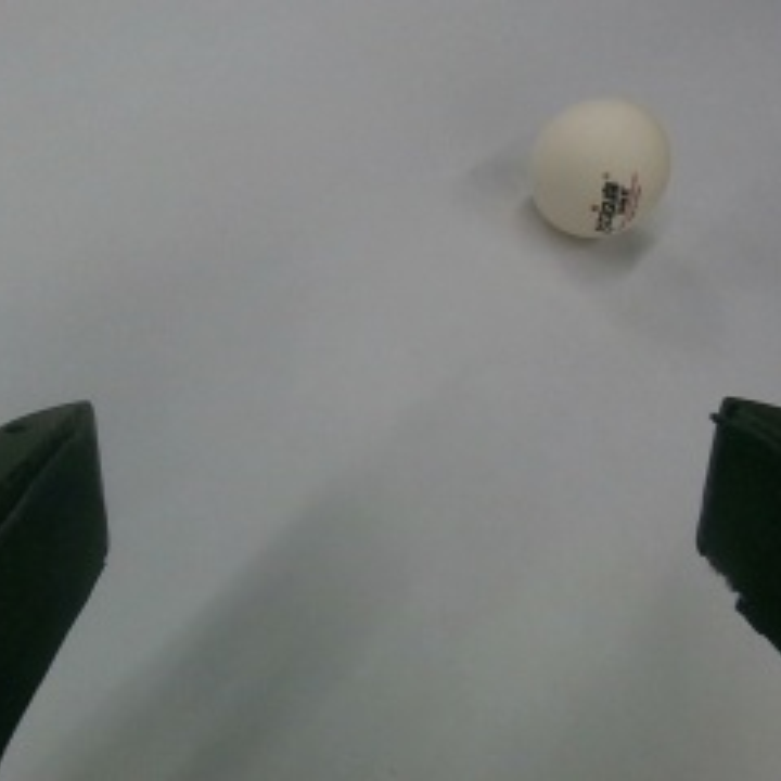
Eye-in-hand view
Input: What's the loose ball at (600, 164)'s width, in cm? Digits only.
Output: 3.8
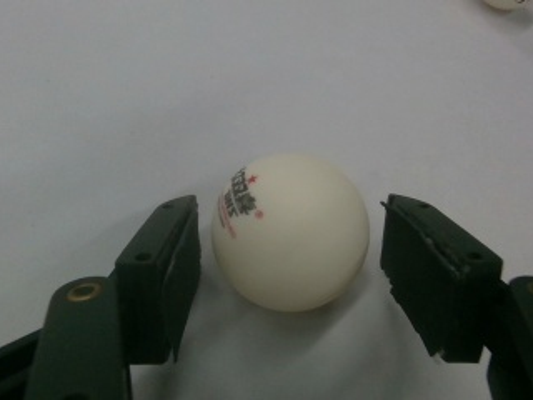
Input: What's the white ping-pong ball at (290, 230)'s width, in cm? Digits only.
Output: 3.7
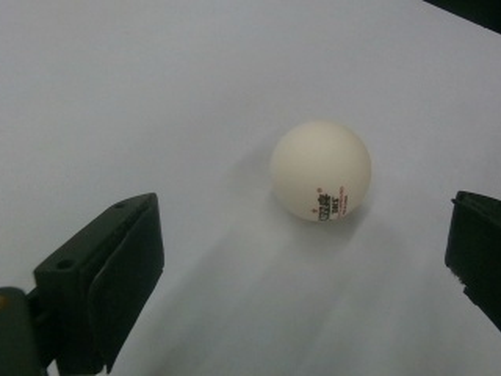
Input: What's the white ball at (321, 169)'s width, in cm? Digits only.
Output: 3.8
